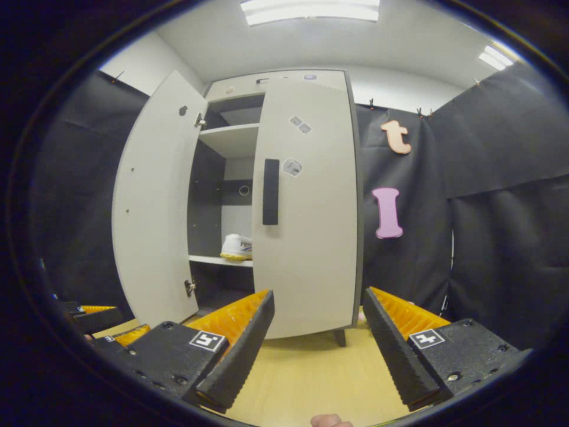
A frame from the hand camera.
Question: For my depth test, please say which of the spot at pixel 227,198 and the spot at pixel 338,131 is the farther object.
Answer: spot at pixel 227,198

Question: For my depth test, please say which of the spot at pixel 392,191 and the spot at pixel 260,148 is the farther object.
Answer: spot at pixel 392,191

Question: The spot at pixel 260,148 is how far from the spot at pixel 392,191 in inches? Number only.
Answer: 30.8

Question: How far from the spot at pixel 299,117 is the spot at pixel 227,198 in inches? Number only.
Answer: 19.4

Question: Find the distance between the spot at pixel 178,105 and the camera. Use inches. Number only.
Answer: 15.6

